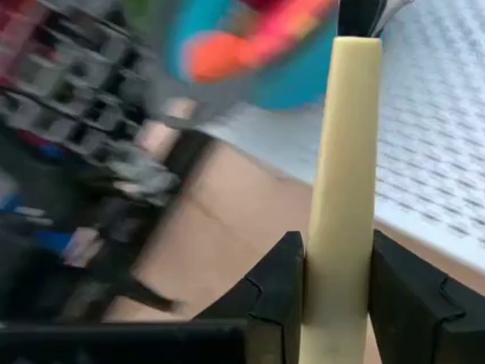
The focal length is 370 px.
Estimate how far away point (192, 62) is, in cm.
23.2
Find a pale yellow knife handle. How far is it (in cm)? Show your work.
Position in the image: (342, 215)
Edges: (312, 210), (373, 214)
Apparent size = √((373 − 312)² + (214 − 210)²) = 61 px
Physical size ≈ 1.5 cm
Depth = focal length × physical size ÷ apparent size = 370 × 1.5 ÷ 61 = 9.1 cm
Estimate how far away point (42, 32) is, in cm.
164.4
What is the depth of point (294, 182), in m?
0.439
